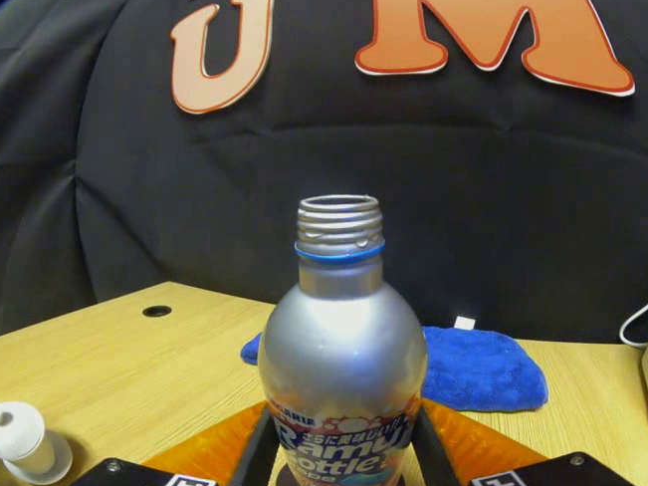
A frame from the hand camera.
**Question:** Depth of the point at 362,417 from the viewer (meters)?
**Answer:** about 0.086 m

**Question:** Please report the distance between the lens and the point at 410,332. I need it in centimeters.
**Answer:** about 9.7 cm

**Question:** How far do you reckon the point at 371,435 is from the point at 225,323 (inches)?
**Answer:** about 15.7 in

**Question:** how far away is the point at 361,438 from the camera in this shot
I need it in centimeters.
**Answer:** about 8.9 cm

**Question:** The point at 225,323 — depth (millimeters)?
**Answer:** about 447 mm

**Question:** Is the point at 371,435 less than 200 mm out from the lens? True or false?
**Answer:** true

